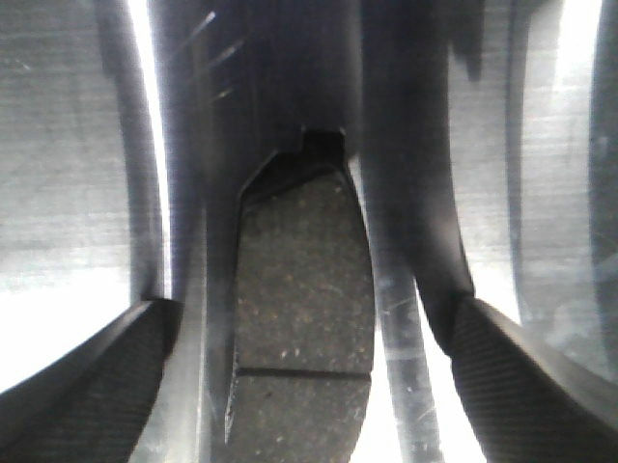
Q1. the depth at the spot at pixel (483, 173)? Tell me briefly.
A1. The spot at pixel (483, 173) sits about 12.6 cm away.

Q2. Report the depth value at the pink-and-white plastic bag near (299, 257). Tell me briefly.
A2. This image doesn't seem to have a pink-and-white plastic bag in it.

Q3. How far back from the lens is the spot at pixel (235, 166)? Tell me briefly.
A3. Approximately 12.4 cm.

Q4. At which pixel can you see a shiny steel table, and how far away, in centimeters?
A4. (68, 193), 12.6 cm

